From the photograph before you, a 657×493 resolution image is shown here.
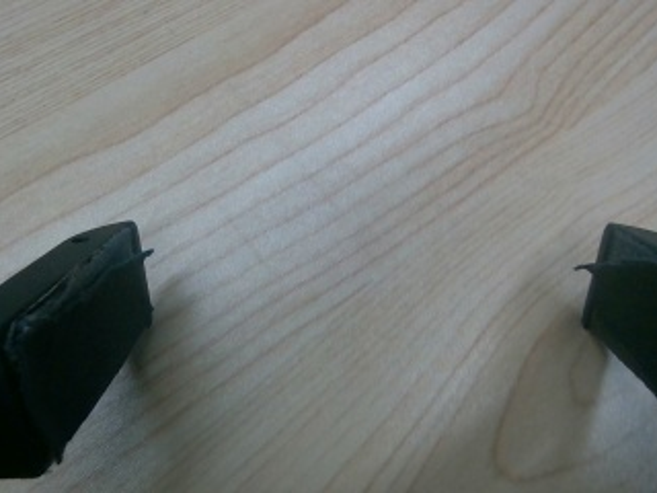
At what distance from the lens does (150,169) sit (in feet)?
0.355

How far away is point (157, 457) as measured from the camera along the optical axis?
85 millimetres

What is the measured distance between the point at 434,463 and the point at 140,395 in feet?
0.195

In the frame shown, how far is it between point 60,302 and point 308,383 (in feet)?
0.159

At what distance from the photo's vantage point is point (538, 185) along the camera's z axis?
0.358ft

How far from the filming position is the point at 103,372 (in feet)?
0.232

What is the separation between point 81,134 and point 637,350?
0.422ft

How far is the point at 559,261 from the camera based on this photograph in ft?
0.333

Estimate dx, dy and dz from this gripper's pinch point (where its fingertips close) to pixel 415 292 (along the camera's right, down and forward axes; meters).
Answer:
(0.008, 0.004, -0.014)

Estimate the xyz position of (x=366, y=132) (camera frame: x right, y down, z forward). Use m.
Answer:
(0.010, -0.029, 0.114)

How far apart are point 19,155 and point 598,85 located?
15.3 cm

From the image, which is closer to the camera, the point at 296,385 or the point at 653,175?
the point at 296,385

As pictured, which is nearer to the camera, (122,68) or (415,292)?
(415,292)

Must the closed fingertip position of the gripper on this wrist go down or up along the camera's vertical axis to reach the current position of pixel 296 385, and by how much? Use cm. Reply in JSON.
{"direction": "down", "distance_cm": 2.2}

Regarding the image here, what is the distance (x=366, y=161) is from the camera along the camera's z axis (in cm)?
11.0

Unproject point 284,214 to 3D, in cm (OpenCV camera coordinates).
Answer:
(-1.0, -0.7, 10.4)

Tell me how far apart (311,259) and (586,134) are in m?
0.080

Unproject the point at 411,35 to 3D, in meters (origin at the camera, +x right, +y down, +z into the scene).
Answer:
(0.024, -0.060, 0.127)

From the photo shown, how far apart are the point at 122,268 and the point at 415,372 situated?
0.060 metres

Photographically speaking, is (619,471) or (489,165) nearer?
(619,471)

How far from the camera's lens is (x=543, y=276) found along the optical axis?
100mm

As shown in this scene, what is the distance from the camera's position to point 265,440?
8.6 cm

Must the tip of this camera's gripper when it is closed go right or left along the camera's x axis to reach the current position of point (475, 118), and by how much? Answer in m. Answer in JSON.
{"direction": "right", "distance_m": 0.027}

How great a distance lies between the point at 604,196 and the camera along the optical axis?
10.8 cm

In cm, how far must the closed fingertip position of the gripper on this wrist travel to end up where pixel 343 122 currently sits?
3.9
